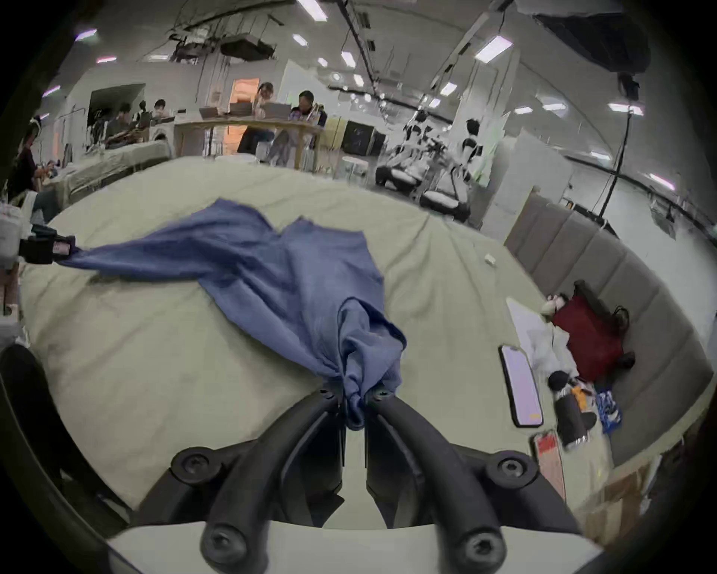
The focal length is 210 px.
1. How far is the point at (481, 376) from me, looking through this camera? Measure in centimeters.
Roughly 27.0cm from the viewpoint.
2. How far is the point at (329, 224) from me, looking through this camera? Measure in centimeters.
Roughly 51.3cm from the viewpoint.
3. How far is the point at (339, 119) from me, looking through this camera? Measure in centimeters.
Roughly 592.9cm from the viewpoint.
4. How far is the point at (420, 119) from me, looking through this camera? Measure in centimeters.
Roughly 268.8cm from the viewpoint.
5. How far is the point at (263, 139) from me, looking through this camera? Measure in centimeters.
Roughly 211.7cm from the viewpoint.
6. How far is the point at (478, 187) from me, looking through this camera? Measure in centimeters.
Roughly 287.6cm from the viewpoint.
